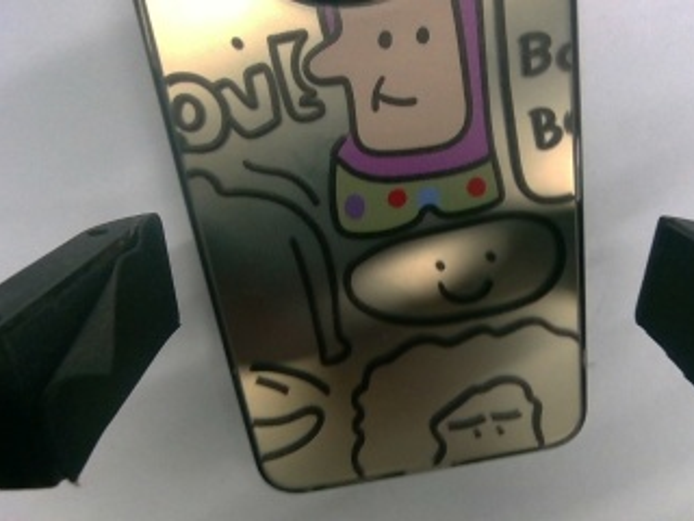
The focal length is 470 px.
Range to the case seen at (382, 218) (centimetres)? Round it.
roughly 10 cm

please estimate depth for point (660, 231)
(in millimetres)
roughly 79 mm

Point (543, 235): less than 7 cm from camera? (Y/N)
N

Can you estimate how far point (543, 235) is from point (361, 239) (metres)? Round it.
roughly 0.04 m

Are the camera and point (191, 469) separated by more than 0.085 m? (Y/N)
Y

